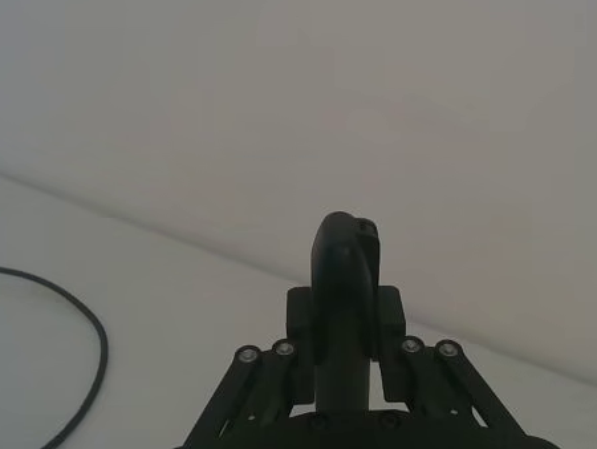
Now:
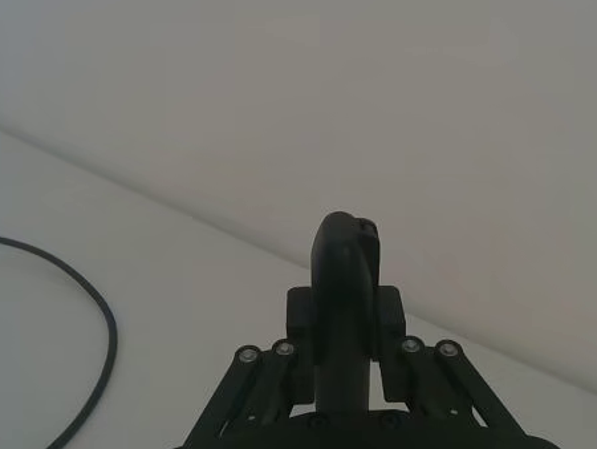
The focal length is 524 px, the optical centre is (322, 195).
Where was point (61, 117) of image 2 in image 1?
[42, 156]
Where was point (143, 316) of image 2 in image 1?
[128, 330]
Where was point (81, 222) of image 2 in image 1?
[67, 251]
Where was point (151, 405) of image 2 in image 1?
[139, 404]
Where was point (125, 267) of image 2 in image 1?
[109, 289]
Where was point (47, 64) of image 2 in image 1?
[28, 109]
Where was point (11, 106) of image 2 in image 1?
out of view
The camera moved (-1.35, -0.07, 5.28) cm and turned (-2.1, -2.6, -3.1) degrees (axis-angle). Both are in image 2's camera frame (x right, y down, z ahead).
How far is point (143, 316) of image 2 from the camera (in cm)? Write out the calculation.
Match in image 1: (128, 330)
Lens distortion: small
Without the rotation = (128, 330) rotated by (2.1, 2.6, 3.1) degrees = (150, 298)
Disparity in y = 298 − 316 = -18 px
Pixels from centre = 298 − 195 = 103 px
Depth = (focal length × move down − pixels from centre × move ahead) ÷ disparity = (524 × (-0.07) − 103 × 5.28) ÷ (-18) = (-36.68 − 543.84) ÷ (-18) = -580.52 ÷ (-18) = 32.3 cm
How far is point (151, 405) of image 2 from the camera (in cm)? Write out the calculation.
Match in image 1: (139, 404)
Lens distortion: small
Without the rotation = (139, 404) rotated by (2.1, 2.6, 3.1) degrees = (157, 370)
Disparity in y = 370 − 405 = -35 px
Pixels from centre = 370 − 195 = 175 px
Depth = (focal length × move down − pixels from centre × move ahead) ÷ disparity = (524 × (-0.07) − 175 × 5.28) ÷ (-35) = (-36.68 − 924) ÷ (-35) = -960.68 ÷ (-35) = 27.4 cm
